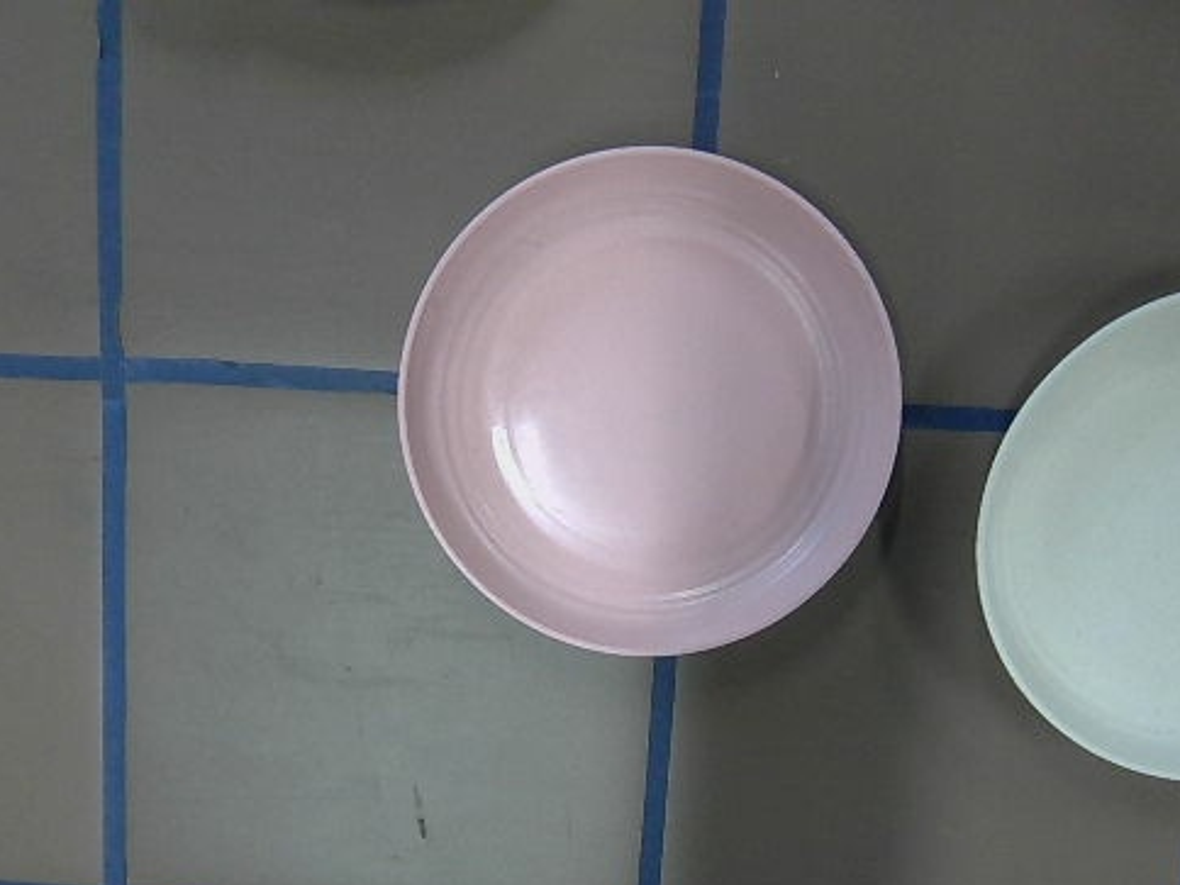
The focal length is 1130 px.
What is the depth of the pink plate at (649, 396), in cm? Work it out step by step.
Real size ≈ 20.8 cm
Edge pixels: (650, 147), (650, 657)
Size in the image = 657 − 147 = 510 px
Distance = focal length × real size / size in the image = 1130 × 20.8 / 510 = 46.1 cm
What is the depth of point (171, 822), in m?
0.51
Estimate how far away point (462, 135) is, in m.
0.46
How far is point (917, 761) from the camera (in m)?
0.50
